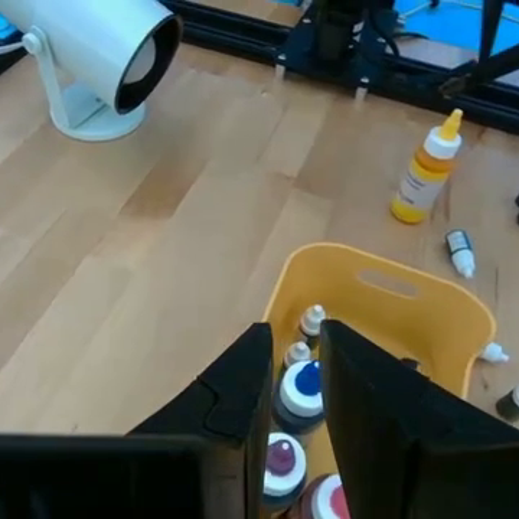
**Looking through the camera, which side of the cap at <299, 391> does the yellow bottle at <433, 160> not sit on, right or left?
[a] left [b] right**
a

**From the wrist camera's view, if the gripper slides right, is it moving toward or away from the yellow bottle at <433, 160>?
[a] toward [b] away from**
a

